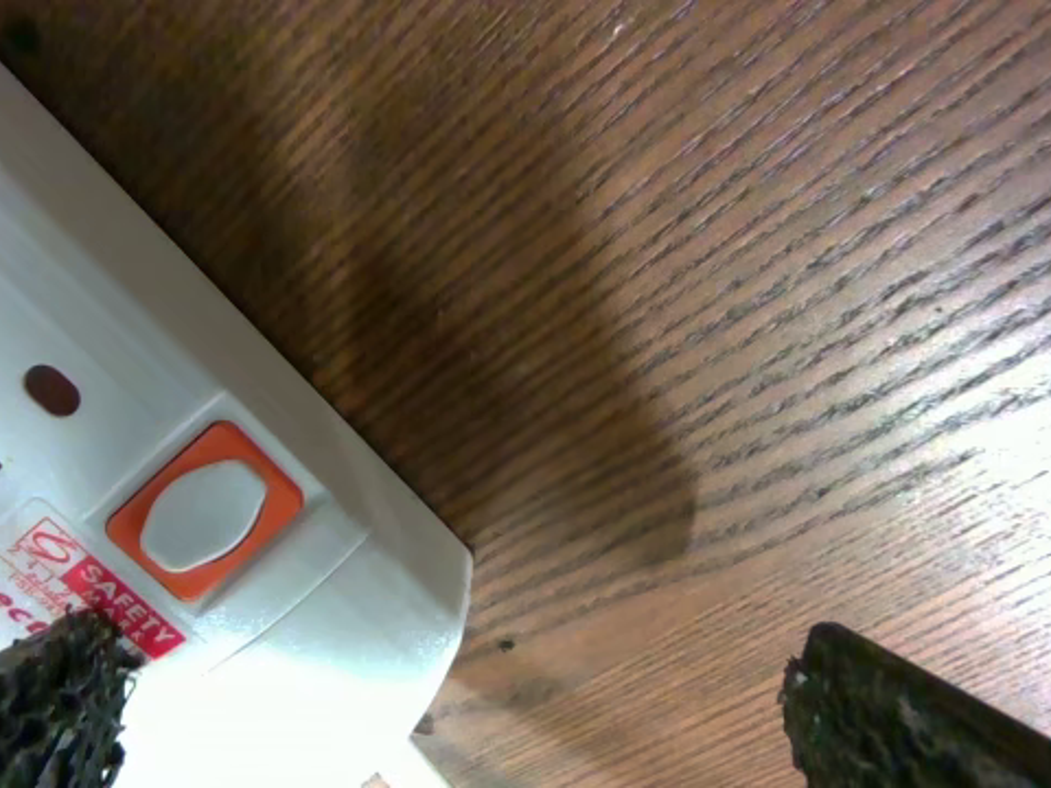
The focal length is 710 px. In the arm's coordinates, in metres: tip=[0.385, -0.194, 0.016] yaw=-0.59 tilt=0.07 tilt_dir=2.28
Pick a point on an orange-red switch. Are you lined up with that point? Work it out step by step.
Orange-red switch: at (220, 502)
Spot straight below the gripper: (467, 615)
Error right in the image: about -0.031 m
Error up in the image: about 0.021 m
Image right, in the arm's axes = (cos(yaw), sin(yaw)) = (cos(-0.59), sin(-0.59)) = (0.831, -0.556)
Image up, in the arm's axes = (-sin(yaw), cos(yaw)) = (0.556, 0.831)
Move = error right * image right + error up * image up = -0.031 * (0.831, -0.556) + 0.021 * (0.556, 0.831) = (-0.014, 0.035) m
New position = tip + move = (0.385, -0.194) + (-0.014, 0.035) = (0.371, -0.159) m
Length of the move = sqrt((-0.014)^2 + 0.035^2) = 0.038 m
Lined up (within 0.02 m)? 0.038 >= 0.02, so no
